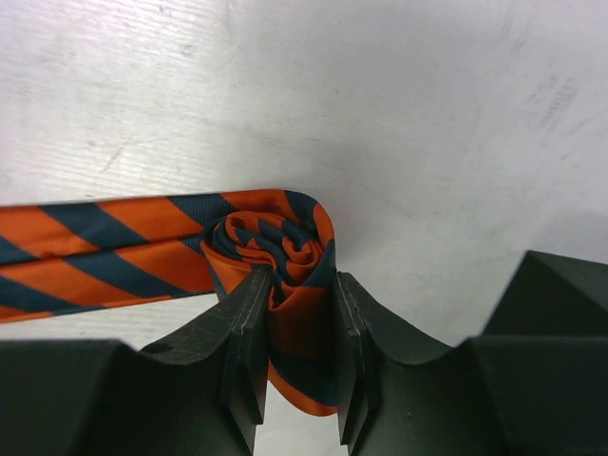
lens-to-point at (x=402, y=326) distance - 8.6 cm
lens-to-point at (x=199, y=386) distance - 4.6 cm
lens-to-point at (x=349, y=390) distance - 8.5 cm
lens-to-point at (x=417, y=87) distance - 17.5 cm
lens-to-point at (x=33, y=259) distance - 18.7 cm
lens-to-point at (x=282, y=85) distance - 16.8 cm
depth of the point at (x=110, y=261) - 18.9 cm
